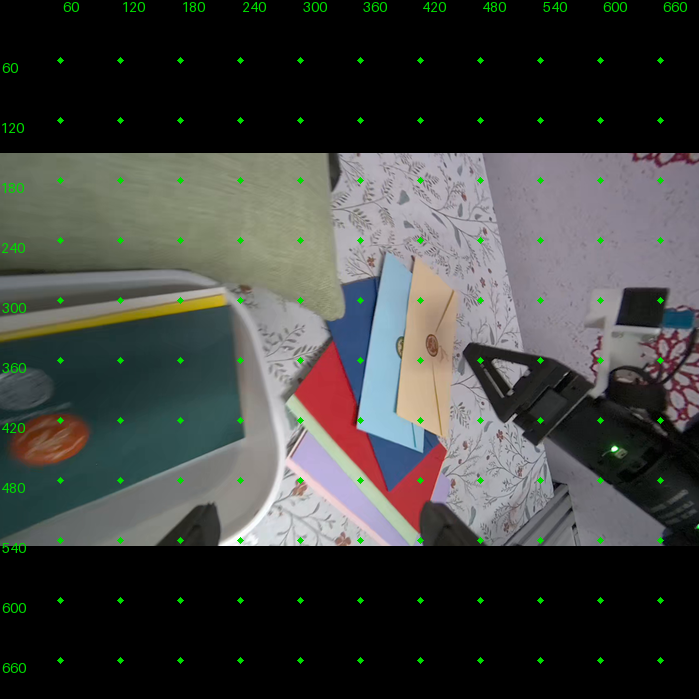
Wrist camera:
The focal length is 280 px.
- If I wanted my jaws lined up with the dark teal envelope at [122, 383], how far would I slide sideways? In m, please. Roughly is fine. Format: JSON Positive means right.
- {"right_m": -0.12}
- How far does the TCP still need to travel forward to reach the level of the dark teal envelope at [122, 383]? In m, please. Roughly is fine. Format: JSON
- {"result_m": 0.07}
